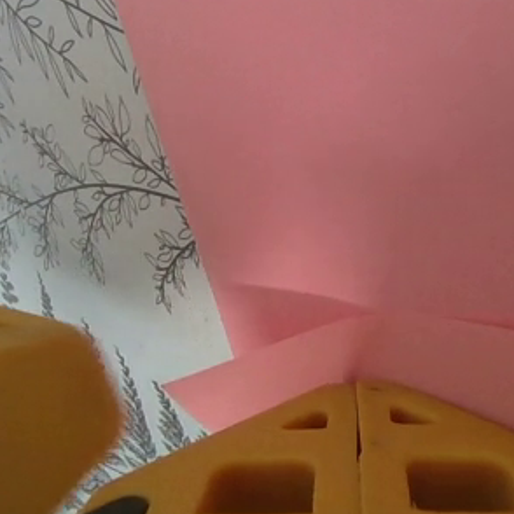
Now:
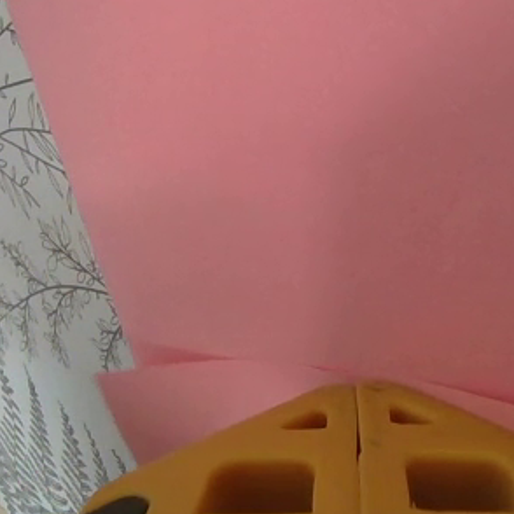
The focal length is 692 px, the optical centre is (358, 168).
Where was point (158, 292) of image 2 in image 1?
[266, 205]
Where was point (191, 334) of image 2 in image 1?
[312, 263]
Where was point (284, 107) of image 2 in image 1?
out of view
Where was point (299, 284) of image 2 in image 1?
out of view
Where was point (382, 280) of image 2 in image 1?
out of view
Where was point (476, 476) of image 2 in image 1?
on the gripper
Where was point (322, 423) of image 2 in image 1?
on the gripper
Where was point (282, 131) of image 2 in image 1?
out of view
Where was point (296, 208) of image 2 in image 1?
out of view
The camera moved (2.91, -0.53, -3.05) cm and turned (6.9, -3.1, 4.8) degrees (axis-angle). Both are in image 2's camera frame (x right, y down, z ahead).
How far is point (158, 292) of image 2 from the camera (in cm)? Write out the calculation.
Match in image 1: (266, 205)
Lens distortion: small
Corrected for the turn = (266, 205) rotated by (-6.9, 3.1, -4.8) degrees = (310, 295)
Parallax in x = 310 − 158 = 152 px
Pixels from centre = 310 − 358 = -48 px
Depth = (focal length × move right − pixels from centre × move ahead) / parallax = (692 × 2.91 − (-48) × (-3.05)) / 152 = (2013.72 − 146.4) / 152 = 1867.32 / 152 = 12.3 cm
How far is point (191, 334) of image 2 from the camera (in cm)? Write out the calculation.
Match in image 1: (312, 263)
Lens distortion: small
Corrected for the turn = (312, 263) rotated by (-6.9, 3.1, -4.8) degrees = (361, 351)
Parallax in x = 361 − 191 = 170 px
Pixels from centre = 361 − 358 = 3 px
Depth = (focal length × move right − pixels from centre × move ahead) / parallax = (692 × 2.91 − 3 × (-3.05)) / 170 = (2013.72 − (-9.15)) / 170 = 2022.87 / 170 = 11.9 cm
